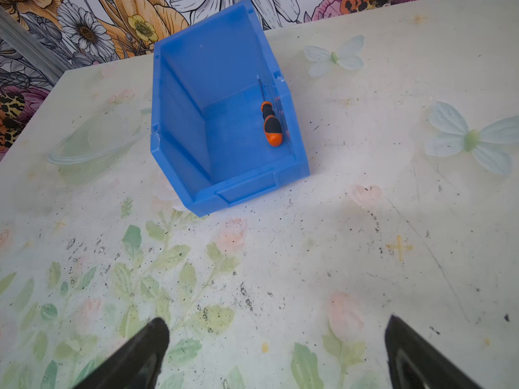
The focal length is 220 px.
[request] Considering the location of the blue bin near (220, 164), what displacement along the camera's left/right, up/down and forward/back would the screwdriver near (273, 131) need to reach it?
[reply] 83 millimetres left; 39 millimetres down; 32 millimetres forward
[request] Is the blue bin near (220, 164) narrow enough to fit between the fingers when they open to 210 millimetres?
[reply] yes
